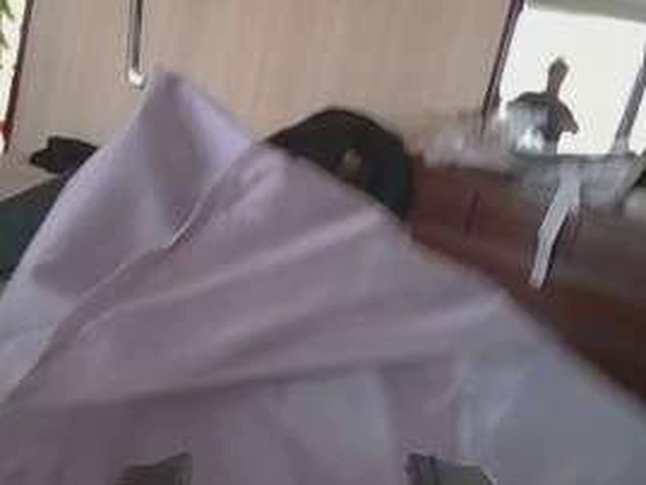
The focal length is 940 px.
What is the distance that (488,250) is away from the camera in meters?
3.306

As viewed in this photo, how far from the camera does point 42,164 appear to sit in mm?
4276

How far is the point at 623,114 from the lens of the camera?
351.6cm

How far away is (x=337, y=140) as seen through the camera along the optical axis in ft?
10.546

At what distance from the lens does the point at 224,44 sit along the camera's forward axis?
4230mm

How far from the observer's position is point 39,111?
469.1cm

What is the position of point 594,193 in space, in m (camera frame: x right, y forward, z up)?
(0.890, 3.183, 0.161)

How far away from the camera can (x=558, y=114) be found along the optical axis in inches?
141.81

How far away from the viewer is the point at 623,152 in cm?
321.7

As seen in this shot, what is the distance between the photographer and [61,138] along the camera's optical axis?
442.6cm
